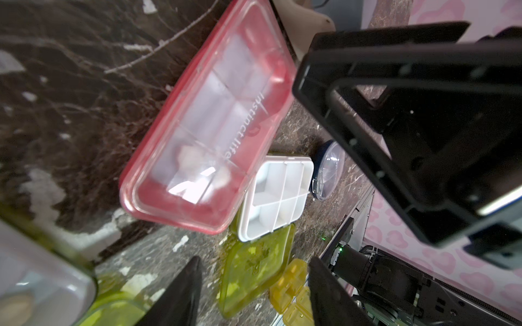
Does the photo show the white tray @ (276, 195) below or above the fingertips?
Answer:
above
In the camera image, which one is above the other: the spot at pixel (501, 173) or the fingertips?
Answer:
the spot at pixel (501, 173)
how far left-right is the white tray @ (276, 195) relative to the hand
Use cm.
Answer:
right by 2
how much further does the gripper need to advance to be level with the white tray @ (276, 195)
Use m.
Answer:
0.06
